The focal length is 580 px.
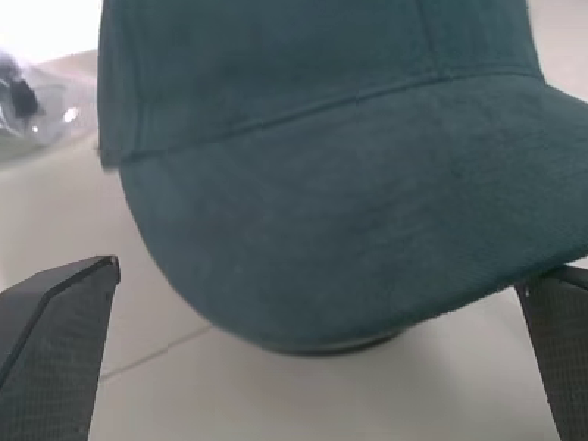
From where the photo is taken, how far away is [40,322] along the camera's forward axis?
69 mm

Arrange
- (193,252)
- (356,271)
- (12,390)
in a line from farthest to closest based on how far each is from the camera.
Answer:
(193,252)
(356,271)
(12,390)

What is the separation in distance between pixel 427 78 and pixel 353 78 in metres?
0.020

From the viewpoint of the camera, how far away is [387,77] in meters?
0.162

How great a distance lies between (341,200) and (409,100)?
0.039 meters

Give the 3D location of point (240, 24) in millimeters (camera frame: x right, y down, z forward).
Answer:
(-16, -57, 169)

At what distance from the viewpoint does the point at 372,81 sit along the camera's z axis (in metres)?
0.162

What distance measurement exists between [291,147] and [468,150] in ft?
0.154

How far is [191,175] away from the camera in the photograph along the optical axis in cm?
17.1

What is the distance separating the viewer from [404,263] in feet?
0.366

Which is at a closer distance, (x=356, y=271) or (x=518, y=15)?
(x=356, y=271)

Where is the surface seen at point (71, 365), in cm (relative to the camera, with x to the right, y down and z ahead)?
(-3.1, 2.0, 7.8)

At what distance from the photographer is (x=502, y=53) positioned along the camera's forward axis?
170 mm

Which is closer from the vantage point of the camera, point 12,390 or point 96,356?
point 12,390

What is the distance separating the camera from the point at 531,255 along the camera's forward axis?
100mm

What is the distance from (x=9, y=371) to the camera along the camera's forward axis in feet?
0.202

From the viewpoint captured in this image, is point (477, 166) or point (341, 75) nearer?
point (477, 166)

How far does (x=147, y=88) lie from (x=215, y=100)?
1.13 inches

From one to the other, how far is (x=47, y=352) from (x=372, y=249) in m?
0.069

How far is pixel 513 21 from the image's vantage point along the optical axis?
17.7 centimetres

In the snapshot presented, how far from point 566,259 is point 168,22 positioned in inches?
5.40

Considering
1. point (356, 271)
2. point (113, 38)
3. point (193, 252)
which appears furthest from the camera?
point (113, 38)

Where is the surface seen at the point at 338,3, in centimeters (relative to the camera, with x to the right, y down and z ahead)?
(1.2, -6.1, 16.3)
